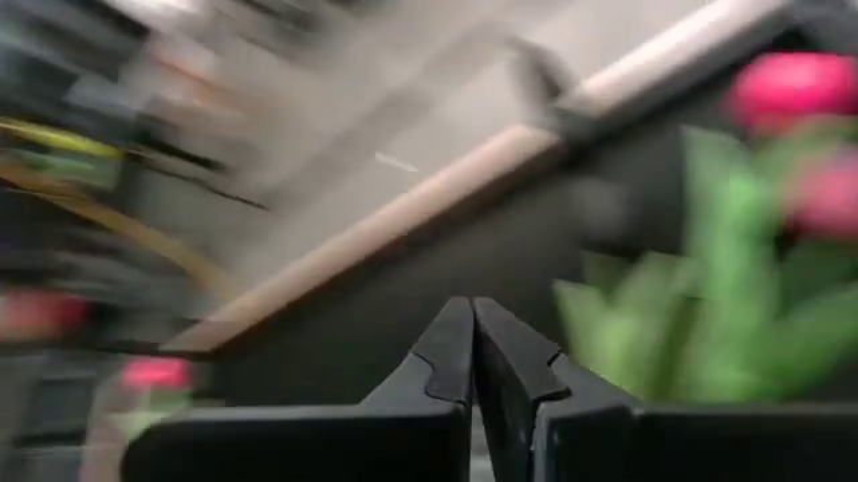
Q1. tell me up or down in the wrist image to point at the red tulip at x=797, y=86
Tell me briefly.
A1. Up, in its own frame.

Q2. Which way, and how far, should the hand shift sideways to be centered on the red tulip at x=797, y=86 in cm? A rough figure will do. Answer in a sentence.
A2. My estimate is 18 cm right.

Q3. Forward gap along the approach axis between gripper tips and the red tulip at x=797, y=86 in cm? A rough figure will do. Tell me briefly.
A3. Looks like 14 cm.

